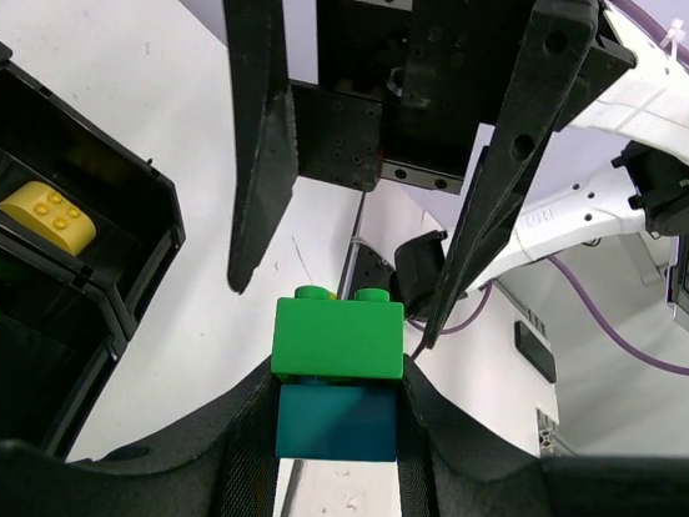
**To list the yellow brick at [46, 215] ahead of the green brick at [338, 337] when naming things across the image from one edge to the other, which edge, right or left, do you begin at?**
left

**Is it false that the yellow brick at [46, 215] sits left of the photo's centre?**
no

**Suppose a depth sensor read the green brick at [338, 337] as exactly as far away as the yellow brick at [46, 215], and the reading for the yellow brick at [46, 215] was accurate. Was the reading for the green brick at [338, 337] too low or too high?**
too high

**If the gripper ignored the item closer to the image's top edge, which of the green brick at [338, 337] or the yellow brick at [46, 215] would it pick?**
the green brick

